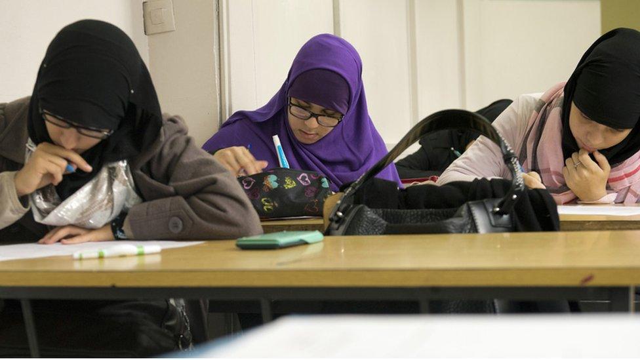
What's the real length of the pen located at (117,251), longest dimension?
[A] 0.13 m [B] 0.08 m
[A] 0.13 m

